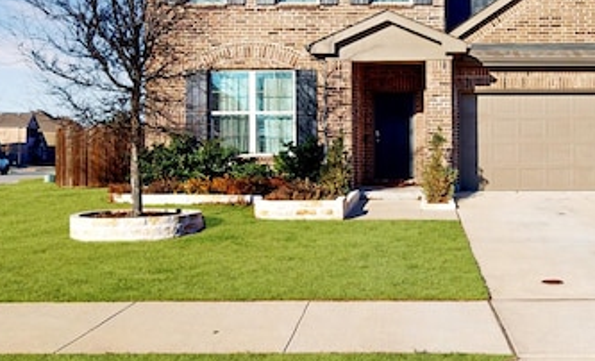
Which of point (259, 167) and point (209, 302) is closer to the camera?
point (209, 302)

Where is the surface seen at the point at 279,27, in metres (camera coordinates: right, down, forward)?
(-0.46, -4.05, 14.97)

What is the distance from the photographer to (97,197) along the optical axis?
593 inches

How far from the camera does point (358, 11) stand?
14637 millimetres

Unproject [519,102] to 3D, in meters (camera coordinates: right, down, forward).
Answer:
(5.69, -1.98, 13.78)

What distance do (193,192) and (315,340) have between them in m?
8.86

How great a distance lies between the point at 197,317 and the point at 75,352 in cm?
106

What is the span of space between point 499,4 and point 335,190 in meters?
6.73

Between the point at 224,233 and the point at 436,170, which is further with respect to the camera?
the point at 436,170

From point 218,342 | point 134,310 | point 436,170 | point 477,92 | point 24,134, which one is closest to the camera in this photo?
point 218,342

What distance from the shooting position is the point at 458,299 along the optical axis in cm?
578

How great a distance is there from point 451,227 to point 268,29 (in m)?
7.99

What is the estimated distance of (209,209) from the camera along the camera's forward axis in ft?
41.1

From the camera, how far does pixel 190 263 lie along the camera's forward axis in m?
7.95

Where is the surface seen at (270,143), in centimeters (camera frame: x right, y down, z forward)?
(-65, -99, 1522)

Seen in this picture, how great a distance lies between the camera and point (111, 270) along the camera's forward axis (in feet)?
25.5

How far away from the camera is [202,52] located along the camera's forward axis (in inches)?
604

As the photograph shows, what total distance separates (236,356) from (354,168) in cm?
1005

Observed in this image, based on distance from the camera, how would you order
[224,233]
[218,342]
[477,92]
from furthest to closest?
1. [477,92]
2. [224,233]
3. [218,342]

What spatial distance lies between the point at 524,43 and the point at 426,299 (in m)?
10.0

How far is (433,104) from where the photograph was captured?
1308 centimetres

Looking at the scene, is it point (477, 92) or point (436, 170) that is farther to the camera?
point (477, 92)

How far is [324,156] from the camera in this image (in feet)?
44.7
